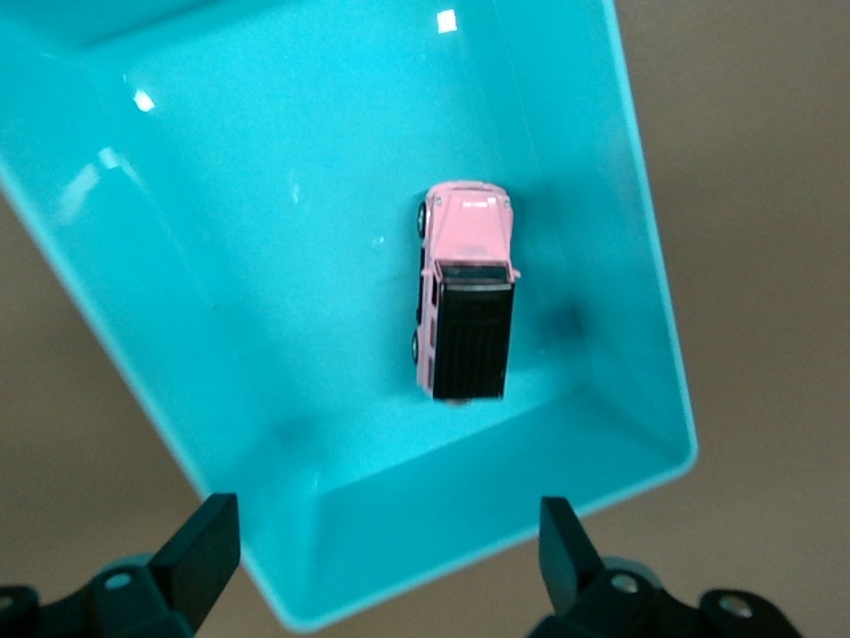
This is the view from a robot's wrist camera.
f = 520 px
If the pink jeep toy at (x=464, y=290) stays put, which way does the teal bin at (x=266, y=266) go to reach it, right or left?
Right
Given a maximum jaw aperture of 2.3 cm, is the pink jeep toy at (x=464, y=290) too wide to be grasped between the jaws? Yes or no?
Yes
